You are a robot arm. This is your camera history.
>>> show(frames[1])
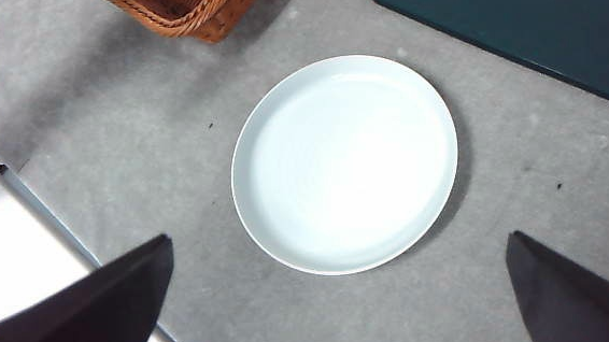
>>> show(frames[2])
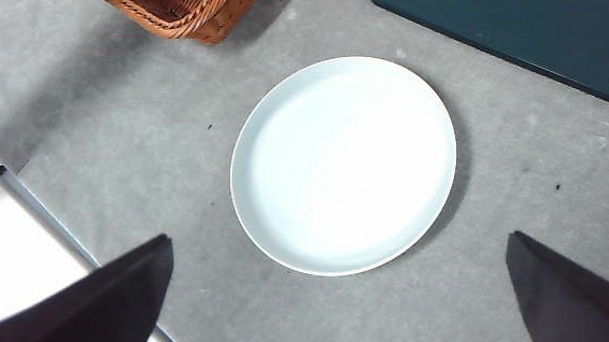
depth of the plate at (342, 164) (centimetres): 40
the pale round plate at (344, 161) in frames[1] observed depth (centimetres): 40
